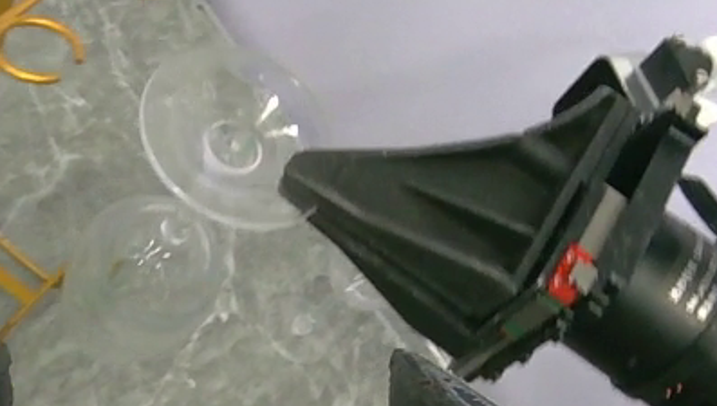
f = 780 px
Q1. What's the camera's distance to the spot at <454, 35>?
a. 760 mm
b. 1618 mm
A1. a

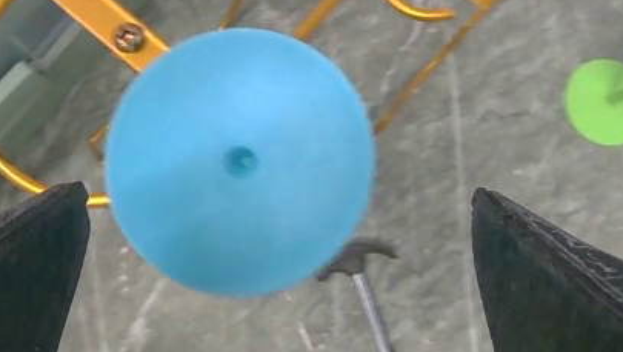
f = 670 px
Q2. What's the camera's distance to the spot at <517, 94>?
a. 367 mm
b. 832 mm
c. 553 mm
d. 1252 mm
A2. c

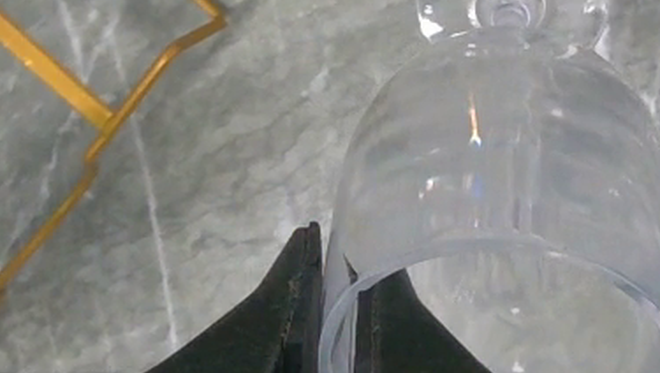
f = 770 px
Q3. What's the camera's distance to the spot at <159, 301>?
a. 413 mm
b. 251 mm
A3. a

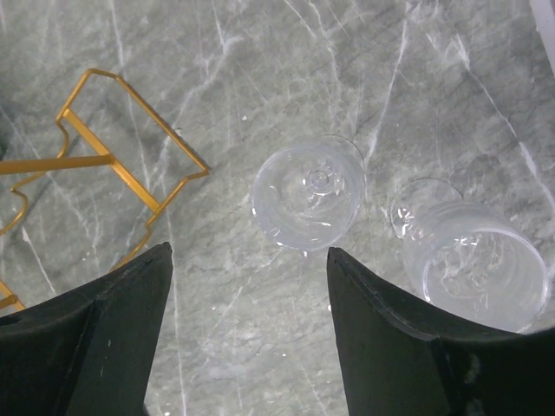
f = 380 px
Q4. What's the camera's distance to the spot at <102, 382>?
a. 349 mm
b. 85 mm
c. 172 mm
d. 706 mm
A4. b

